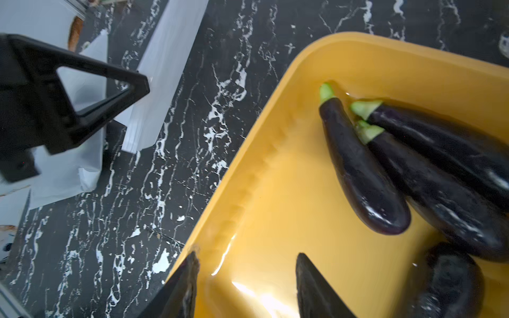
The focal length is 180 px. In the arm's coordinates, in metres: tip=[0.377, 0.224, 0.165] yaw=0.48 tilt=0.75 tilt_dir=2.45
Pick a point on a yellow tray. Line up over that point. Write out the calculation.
Yellow tray: pixel (278, 211)
Spot straight below the gripper: (286, 228)
Gap right in the picture ≈ -0.010 m
Gap up in the picture ≈ 0.020 m
Picture right, in the arm's axes = (cos(yaw), sin(yaw)) = (cos(0.48), sin(0.48)) = (0.887, 0.462)
Picture up, in the arm's axes = (-sin(yaw), cos(yaw)) = (-0.462, 0.887)
Move = gap right × picture right + gap up × picture up = -0.010 × (0.887, 0.462) + 0.020 × (-0.462, 0.887) = (-0.018, 0.013) m
New position = tip + move = (0.377, 0.224) + (-0.018, 0.013) = (0.359, 0.237) m
Length of the move = √((-0.018)² + 0.013²) = 0.022 m
Lined up already (within 0.02 m)? 0.022 ≥ 0.02, so no
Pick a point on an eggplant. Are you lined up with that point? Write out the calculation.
Eggplant: pixel (377, 202)
Spot straight below the gripper: (286, 228)
Gap right in the picture ≈ 0.087 m
Gap up in the picture ≈ 0.030 m
Picture right, in the arm's axes = (cos(yaw), sin(yaw)) = (cos(0.48), sin(0.48)) = (0.887, 0.462)
Picture up, in the arm's axes = (-sin(yaw), cos(yaw)) = (-0.462, 0.887)
Move = gap right × picture right + gap up × picture up = 0.087 × (0.887, 0.462) + 0.030 × (-0.462, 0.887) = (0.063, 0.067) m
New position = tip + move = (0.377, 0.224) + (0.063, 0.067) = (0.440, 0.291) m
Length of the move = √(0.063² + 0.067²) = 0.092 m
Lined up (within 0.02 m)? 0.092 ≥ 0.02, so no
